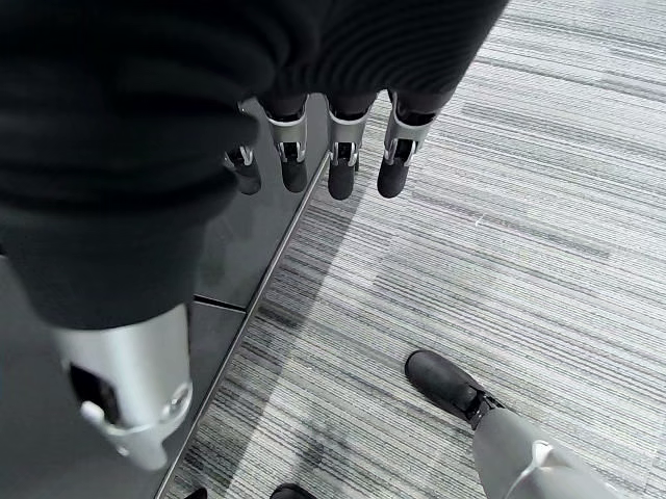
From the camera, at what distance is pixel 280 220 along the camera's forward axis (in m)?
0.348

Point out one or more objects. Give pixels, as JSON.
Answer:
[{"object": "grey striped carpet", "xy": [500, 270]}]

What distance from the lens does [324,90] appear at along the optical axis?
7.5cm

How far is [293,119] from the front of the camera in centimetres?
13.4

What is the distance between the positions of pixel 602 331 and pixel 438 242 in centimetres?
27.0

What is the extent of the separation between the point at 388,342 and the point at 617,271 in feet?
1.224

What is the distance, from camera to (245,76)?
0.181 ft

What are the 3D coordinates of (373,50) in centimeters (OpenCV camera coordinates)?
(1.1, -4.2, 6.5)

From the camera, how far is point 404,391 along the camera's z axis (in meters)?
0.525

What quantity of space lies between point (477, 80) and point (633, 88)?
26.8cm

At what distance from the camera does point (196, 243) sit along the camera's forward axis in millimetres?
70

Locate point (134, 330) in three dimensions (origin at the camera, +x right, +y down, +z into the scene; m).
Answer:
(-0.037, 0.013, 0.068)

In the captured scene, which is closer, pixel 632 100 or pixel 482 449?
pixel 482 449

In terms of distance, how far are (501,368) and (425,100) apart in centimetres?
53.3

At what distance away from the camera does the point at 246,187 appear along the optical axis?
0.538ft

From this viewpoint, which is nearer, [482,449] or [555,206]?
[482,449]

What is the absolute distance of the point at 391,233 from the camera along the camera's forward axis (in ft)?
1.955

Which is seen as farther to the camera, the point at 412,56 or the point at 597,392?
the point at 597,392
